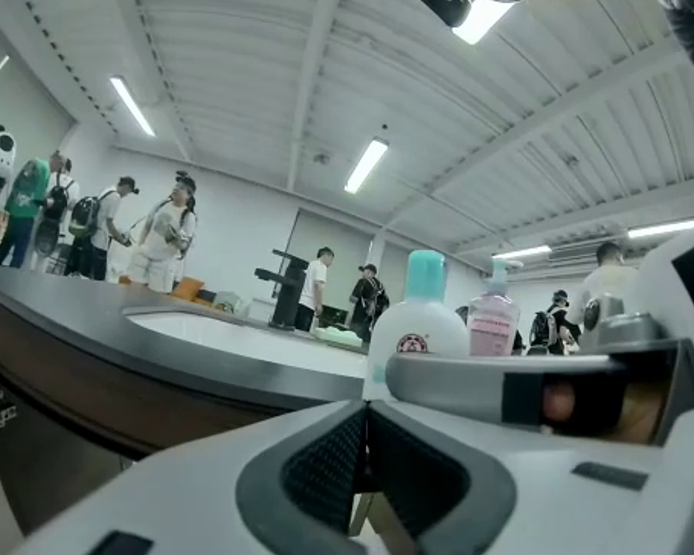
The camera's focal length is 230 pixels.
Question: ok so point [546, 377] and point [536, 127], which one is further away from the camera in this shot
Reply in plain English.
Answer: Given point [546, 377] and point [536, 127], the farther one from the lens is point [536, 127].

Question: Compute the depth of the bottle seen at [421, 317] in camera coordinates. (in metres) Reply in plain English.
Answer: The z-distance from the camera to the bottle seen at [421, 317] is 0.14 m.

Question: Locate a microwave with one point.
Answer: This image doesn't seem to have a microwave in it.

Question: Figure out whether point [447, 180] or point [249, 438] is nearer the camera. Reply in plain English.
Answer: In this photo, of point [249, 438] and point [447, 180], the one closer to the camera is point [249, 438].

